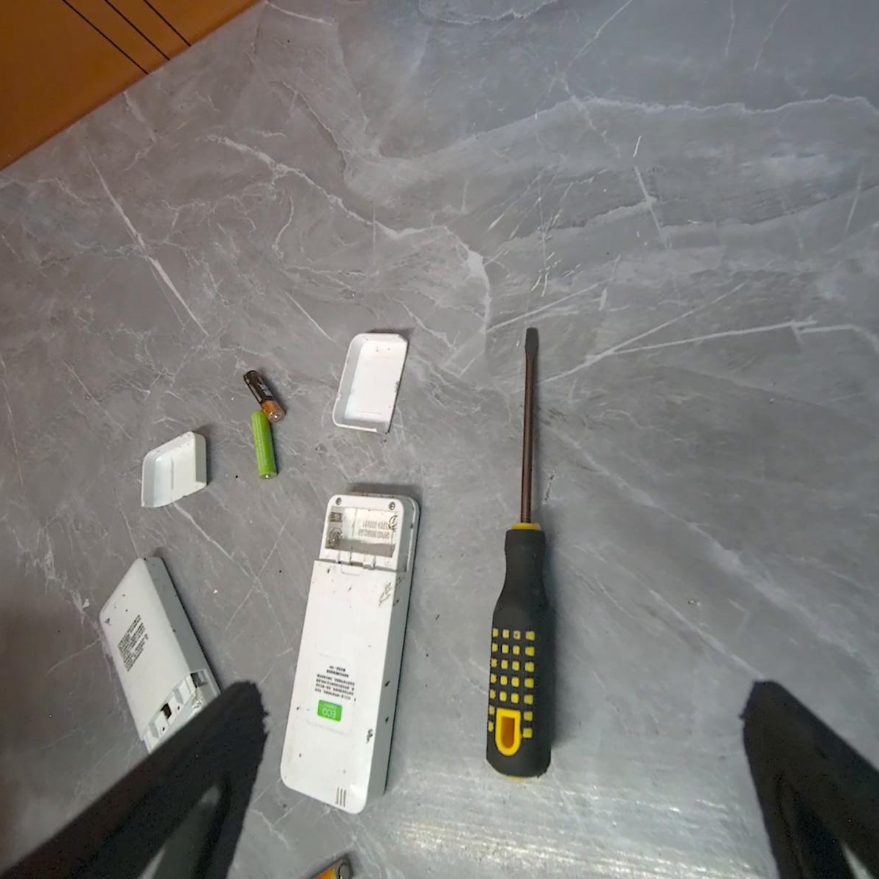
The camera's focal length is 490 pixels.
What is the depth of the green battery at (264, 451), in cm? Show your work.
Physical span ≈ 4.4 cm
Edges: (258, 410), (268, 478)
Span in pixels = √((268 − 258)² + (478 − 410)²) = 69 px
Depth = focal length × physical span / span in pixels = 490 × 4.4 / 69 = 31.2 cm
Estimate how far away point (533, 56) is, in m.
0.311
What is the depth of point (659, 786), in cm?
19.5
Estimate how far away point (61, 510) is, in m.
0.406
